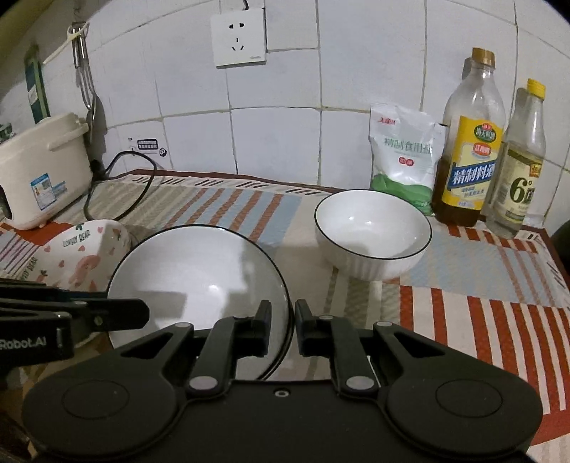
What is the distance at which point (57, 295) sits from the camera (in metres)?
0.126

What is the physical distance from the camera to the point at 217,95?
387 millimetres

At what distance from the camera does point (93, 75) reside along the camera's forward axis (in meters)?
0.397

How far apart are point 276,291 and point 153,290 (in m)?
0.084

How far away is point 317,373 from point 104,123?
0.661 metres

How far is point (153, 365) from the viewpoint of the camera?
61mm

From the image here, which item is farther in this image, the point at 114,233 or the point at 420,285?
the point at 114,233

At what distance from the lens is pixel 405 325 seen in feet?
0.719

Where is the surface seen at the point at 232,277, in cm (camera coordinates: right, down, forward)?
(-3.3, 2.1, 18.0)

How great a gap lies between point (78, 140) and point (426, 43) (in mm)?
688

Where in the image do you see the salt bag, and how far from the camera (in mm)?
(404, 160), 334 mm

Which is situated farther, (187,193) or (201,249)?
(187,193)

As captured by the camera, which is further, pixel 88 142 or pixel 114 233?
pixel 88 142

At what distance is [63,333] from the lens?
3.28 inches

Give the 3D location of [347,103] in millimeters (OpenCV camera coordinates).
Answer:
(98, -212, 341)

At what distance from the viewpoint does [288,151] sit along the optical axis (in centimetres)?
42.2

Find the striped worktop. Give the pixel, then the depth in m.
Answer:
[481,321], 0.209 m

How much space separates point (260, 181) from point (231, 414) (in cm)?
42.9

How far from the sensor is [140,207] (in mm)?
418
